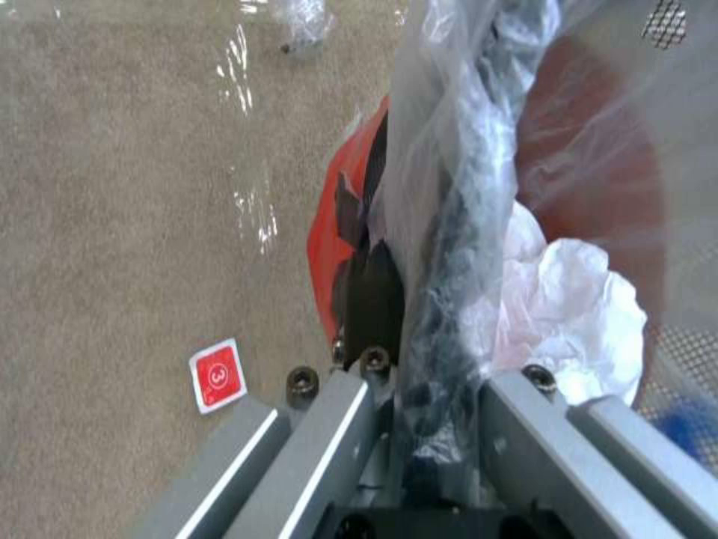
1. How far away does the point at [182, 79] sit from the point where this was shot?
About 416mm.
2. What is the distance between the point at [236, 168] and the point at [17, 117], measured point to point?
About 210mm.
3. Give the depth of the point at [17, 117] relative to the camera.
About 362mm.
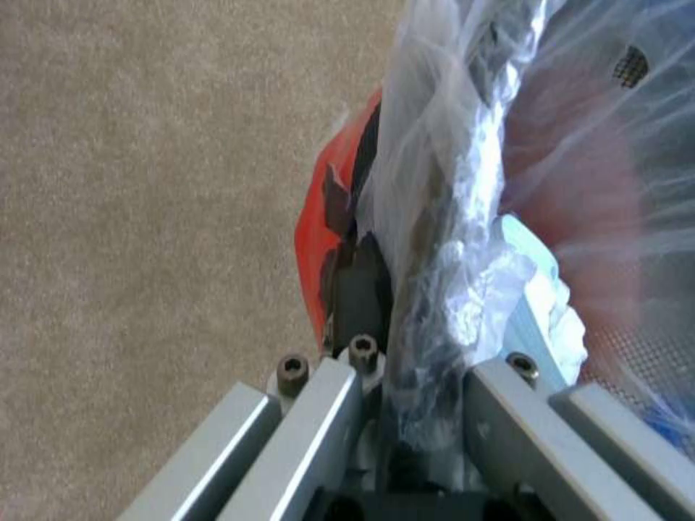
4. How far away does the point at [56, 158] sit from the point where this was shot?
About 421mm.
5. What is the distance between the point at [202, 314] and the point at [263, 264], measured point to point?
About 98mm.
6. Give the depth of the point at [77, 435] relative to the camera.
About 395mm.
